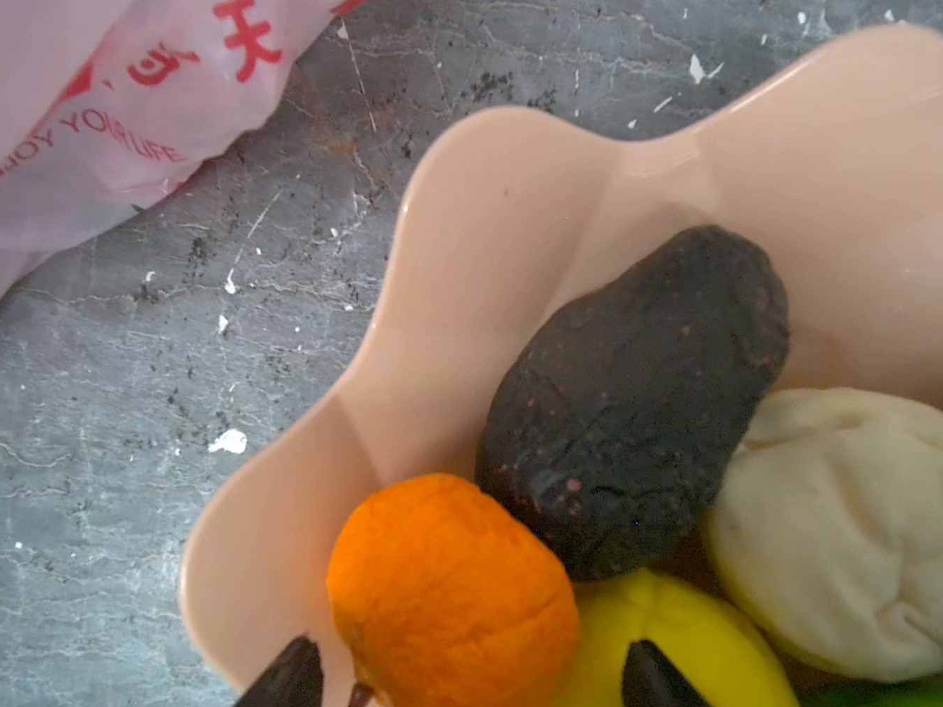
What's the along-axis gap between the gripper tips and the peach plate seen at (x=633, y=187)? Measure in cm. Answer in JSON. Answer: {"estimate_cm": 6.5}
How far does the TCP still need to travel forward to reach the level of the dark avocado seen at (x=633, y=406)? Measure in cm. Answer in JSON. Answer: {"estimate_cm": 2.6}
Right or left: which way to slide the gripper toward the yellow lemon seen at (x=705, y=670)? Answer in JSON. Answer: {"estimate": "right"}
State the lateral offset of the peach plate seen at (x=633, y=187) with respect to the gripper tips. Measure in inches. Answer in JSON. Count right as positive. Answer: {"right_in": 1.6}
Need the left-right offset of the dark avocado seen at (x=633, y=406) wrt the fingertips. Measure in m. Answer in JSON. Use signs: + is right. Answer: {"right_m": 0.035}
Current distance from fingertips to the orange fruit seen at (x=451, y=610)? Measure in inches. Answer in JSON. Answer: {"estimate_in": 0.6}
